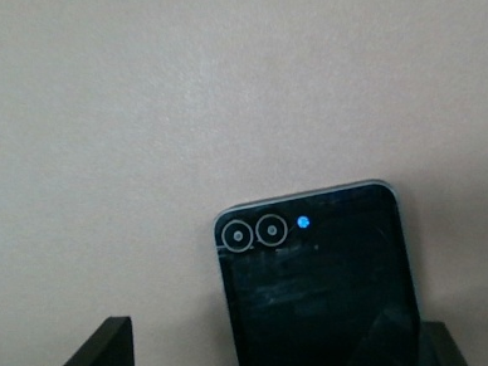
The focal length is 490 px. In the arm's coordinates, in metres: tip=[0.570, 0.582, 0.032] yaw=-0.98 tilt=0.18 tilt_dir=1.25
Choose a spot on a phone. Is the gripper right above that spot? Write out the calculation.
Phone: at (313, 263)
Spot straight below the gripper: (291, 310)
Error right in the image ≈ 0.009 m
Error up in the image ≈ 0.018 m
Image right, in the arm's axes = (cos(yaw), sin(yaw)) = (cos(-0.98), sin(-0.98)) = (0.557, -0.830)
Image up, in the arm's axes = (-sin(yaw), cos(yaw)) = (0.830, 0.557)
Move = error right × image right + error up × image up = 0.009 × (0.557, -0.830) + 0.018 × (0.830, 0.557) = (0.020, 0.003) m
Target = tip + move = (0.570, 0.582) + (0.020, 0.003) = (0.590, 0.585) m
Length of the move = √(0.020² + 0.003²) = 0.02022 m
Lined up (within 0.02 m)? 0.02022 ≥ 0.02, so no
